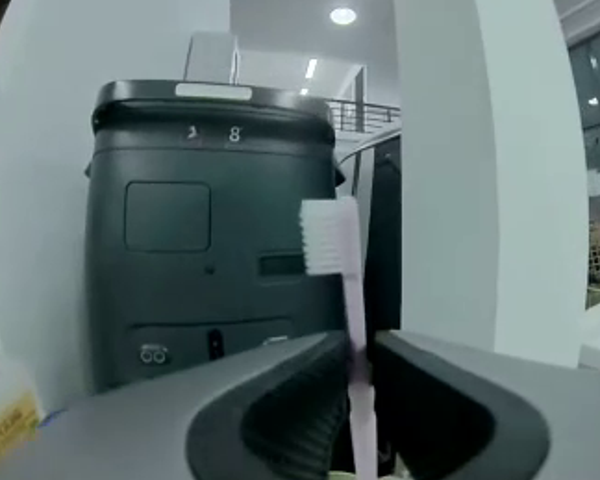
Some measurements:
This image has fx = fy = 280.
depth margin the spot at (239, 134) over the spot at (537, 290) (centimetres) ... 24.7
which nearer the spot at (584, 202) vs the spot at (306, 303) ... spot at (584, 202)
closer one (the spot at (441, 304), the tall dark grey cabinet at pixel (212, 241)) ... spot at (441, 304)
